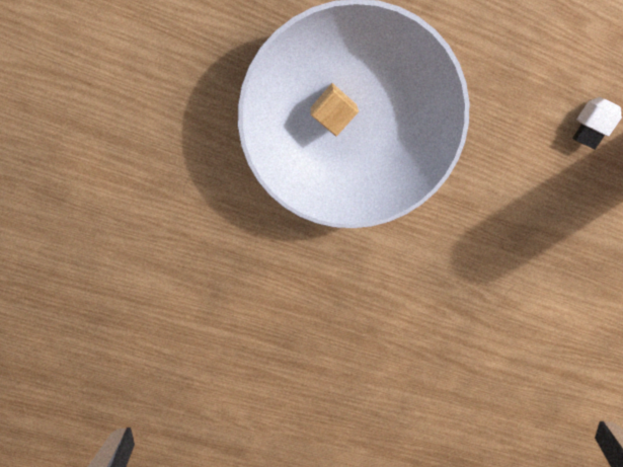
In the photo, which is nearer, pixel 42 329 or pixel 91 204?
pixel 91 204

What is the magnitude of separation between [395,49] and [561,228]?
0.674 feet

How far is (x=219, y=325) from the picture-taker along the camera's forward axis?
1.583 feet

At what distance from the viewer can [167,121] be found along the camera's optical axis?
40.1cm

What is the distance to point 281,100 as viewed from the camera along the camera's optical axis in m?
0.384

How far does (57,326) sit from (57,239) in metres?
0.086

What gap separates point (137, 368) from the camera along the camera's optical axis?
503 mm

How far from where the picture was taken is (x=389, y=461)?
1.845ft

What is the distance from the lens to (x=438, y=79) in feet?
1.202

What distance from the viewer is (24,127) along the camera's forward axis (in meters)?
0.402

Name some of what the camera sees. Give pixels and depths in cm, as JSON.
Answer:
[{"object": "bowl", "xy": [388, 126], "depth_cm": 39.9}, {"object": "cube", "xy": [334, 109], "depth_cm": 37.0}, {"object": "plug", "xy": [597, 122], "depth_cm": 38.6}]

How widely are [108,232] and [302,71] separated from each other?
20.0 cm

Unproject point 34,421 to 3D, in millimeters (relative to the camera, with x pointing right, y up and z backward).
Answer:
(-263, -179, -531)

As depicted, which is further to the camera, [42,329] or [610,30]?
[42,329]

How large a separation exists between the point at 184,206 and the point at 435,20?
0.228 metres

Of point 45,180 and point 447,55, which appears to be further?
point 45,180

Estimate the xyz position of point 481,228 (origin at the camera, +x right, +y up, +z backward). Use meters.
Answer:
(0.139, 0.004, -0.441)

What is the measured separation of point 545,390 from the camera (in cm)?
52.1
